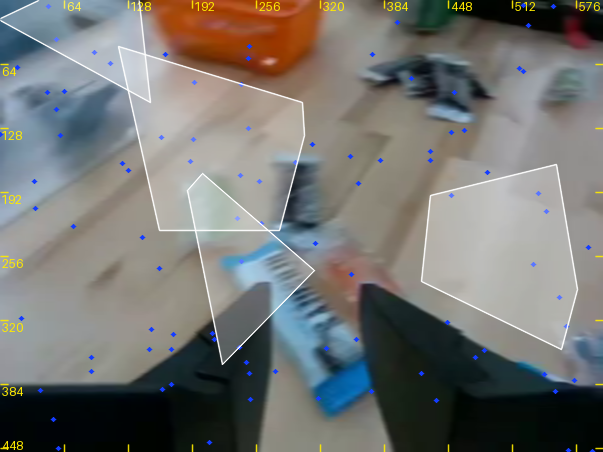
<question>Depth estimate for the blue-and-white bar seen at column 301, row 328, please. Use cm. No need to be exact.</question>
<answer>18 cm</answer>
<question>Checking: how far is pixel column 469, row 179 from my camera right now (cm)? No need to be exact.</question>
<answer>27 cm</answer>
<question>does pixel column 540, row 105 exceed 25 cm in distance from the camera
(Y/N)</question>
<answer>Y</answer>
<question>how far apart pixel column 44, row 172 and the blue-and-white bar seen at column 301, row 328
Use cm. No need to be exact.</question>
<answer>21 cm</answer>
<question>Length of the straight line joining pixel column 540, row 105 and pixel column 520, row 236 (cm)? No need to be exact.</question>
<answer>16 cm</answer>
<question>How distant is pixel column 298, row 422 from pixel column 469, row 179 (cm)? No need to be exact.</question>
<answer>19 cm</answer>
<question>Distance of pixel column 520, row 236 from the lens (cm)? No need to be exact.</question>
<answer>24 cm</answer>
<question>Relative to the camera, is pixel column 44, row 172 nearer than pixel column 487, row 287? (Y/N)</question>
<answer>N</answer>
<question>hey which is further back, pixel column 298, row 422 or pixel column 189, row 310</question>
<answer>pixel column 189, row 310</answer>
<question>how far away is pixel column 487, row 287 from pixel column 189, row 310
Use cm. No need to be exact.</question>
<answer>15 cm</answer>
